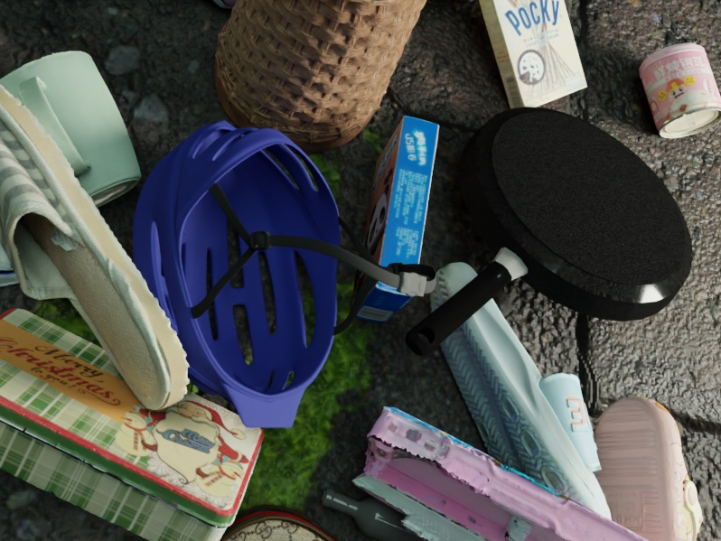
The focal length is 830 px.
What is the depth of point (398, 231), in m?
0.66
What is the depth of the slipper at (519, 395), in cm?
65.4
